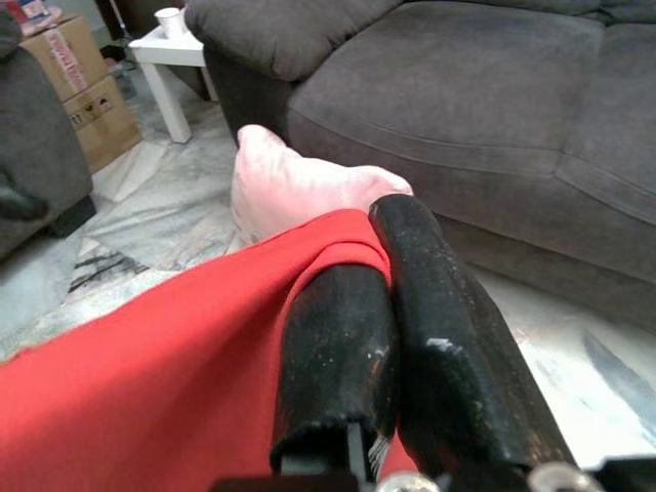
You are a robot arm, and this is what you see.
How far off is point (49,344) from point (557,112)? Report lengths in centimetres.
About 74.2 cm apart.
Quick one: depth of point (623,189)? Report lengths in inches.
23.1 in or so.
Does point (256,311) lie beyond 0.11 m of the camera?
no
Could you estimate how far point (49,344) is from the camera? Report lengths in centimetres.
Point (49,344) sits about 8.3 cm away.
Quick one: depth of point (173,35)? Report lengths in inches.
About 45.7 in from the camera.
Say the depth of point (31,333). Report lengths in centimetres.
Around 95.1 cm.
